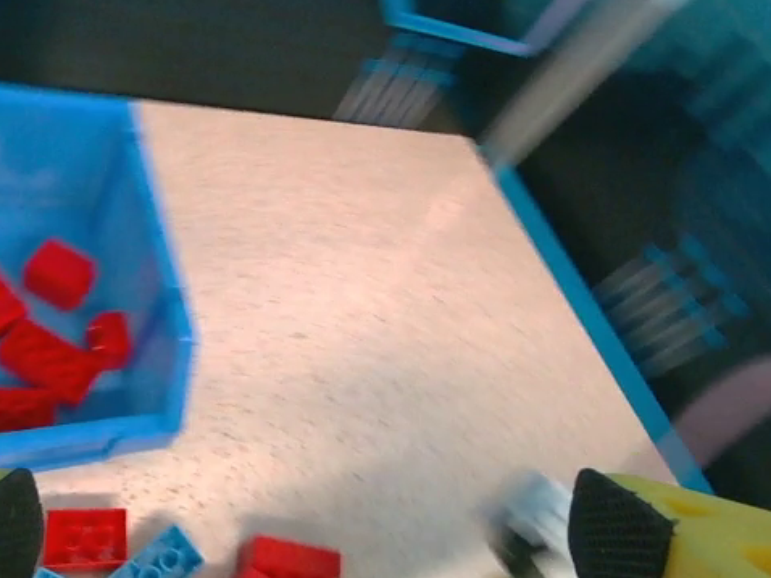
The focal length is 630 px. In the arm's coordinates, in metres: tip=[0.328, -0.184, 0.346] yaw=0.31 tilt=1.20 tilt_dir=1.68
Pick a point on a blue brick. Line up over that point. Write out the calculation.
Blue brick: at (157, 572)
Spot straight below the gripper: below the image
Gap right in the image ≈ 0.062 m
Gap up in the image ≈ 0.063 m
Image right, in the arm's axes = (cos(yaw), sin(yaw)) = (cos(0.31), sin(0.31)) = (0.952, 0.305)
Image up, in the arm's axes = (-sin(yaw), cos(yaw)) = (-0.305, 0.952)
Move = gap right × image right + gap up × image up = 0.062 × (0.952, 0.305) + 0.063 × (-0.305, 0.952) = (0.040, 0.079) m
Target = tip + move = (0.328, -0.184) + (0.040, 0.079) = (0.368, -0.105) m
Distance to move = √(0.040² + 0.079²) = 0.089 m
Lined up to begin with (within 0.02 m)? 0.089 ≥ 0.02, so no
